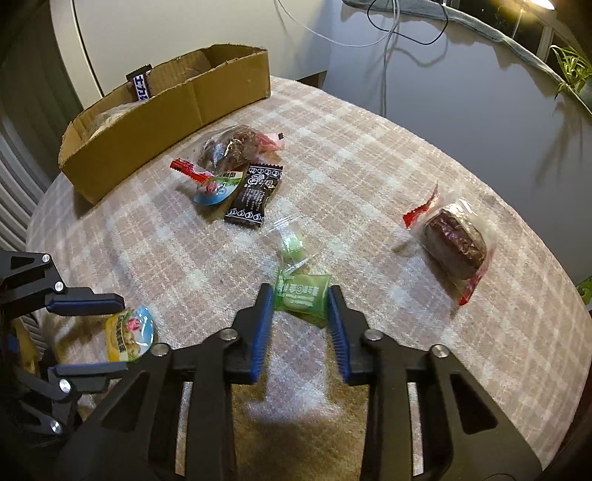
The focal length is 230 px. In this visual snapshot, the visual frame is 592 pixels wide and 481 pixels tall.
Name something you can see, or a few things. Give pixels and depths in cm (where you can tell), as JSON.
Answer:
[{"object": "green candy packet", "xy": [302, 294], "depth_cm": 12.5}, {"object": "clear-wrapped green sweet", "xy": [291, 244]}, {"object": "chocolate bar", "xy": [140, 84], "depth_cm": 21.5}]

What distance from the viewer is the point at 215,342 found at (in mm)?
71

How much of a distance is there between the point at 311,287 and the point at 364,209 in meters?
0.070

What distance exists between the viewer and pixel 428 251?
0.139m

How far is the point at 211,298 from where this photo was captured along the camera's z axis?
12.6 centimetres

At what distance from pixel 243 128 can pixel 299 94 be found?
0.135 m

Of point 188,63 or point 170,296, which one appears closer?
point 170,296

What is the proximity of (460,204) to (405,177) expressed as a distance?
6.1 cm

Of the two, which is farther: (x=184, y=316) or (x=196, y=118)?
(x=196, y=118)

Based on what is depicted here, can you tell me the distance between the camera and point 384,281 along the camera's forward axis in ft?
0.434

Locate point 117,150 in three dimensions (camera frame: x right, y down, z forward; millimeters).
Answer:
(-167, -78, 152)

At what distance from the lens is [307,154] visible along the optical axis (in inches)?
7.41

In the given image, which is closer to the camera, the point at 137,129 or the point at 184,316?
the point at 184,316

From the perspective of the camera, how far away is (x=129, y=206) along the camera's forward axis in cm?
16.2

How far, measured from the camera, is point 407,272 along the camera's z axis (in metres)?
0.134

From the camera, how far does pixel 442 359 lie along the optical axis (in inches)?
2.33

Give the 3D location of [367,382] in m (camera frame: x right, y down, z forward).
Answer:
(0.025, 0.052, 0.065)

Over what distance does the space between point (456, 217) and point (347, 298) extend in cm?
8.5
